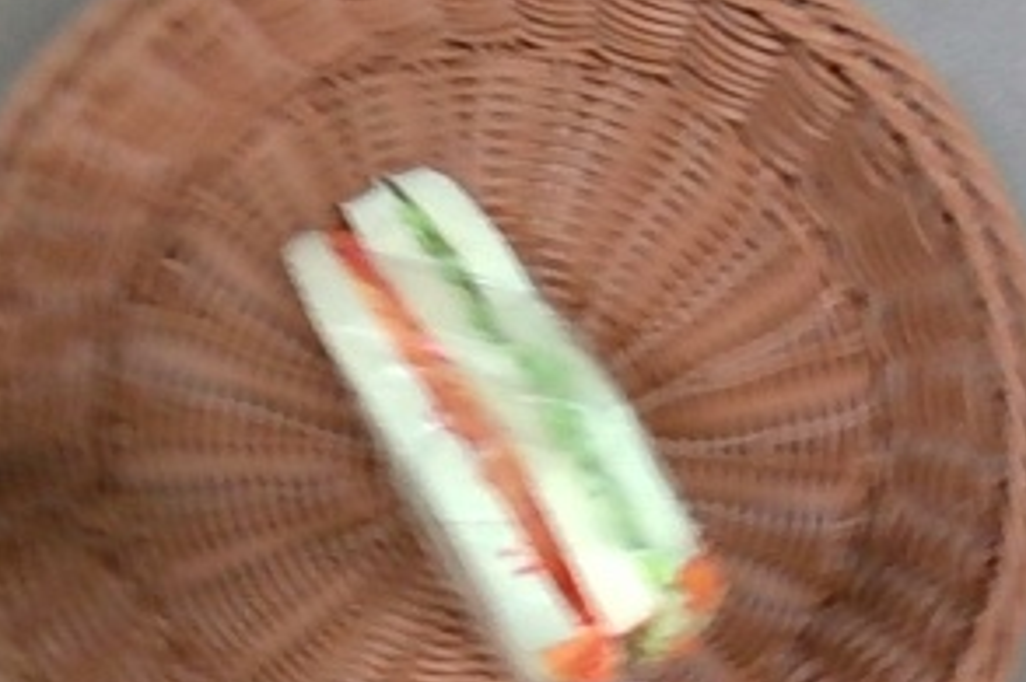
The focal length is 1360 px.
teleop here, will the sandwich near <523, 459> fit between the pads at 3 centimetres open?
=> no
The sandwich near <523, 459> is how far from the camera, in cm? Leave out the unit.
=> 28.5
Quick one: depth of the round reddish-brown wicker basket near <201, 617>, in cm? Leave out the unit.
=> 39.7
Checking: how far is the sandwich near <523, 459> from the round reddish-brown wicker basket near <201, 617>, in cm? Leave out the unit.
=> 15.6
